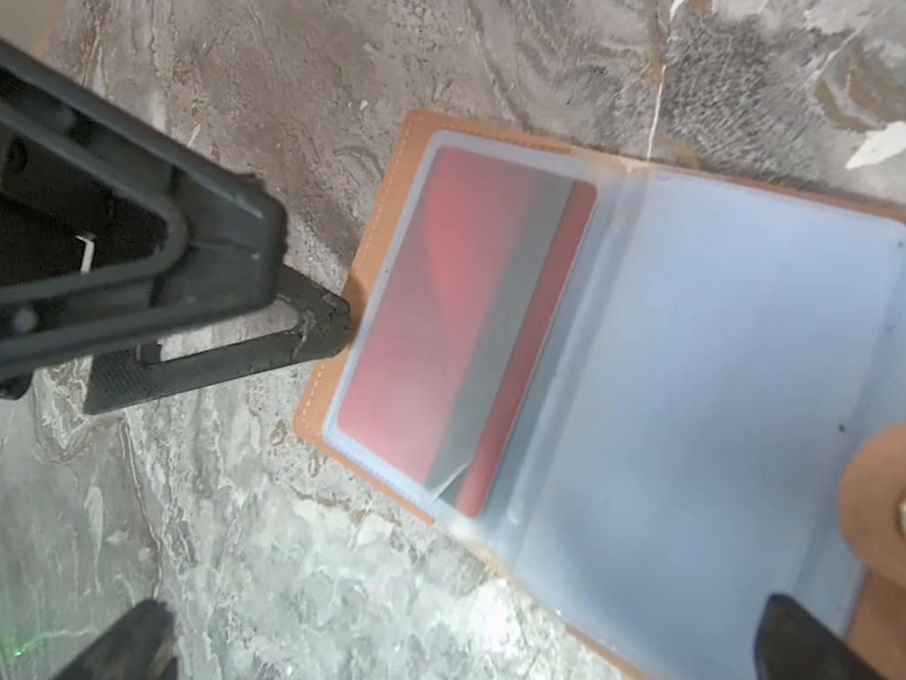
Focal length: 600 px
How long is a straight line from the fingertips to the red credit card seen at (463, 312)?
It measures 3 in.
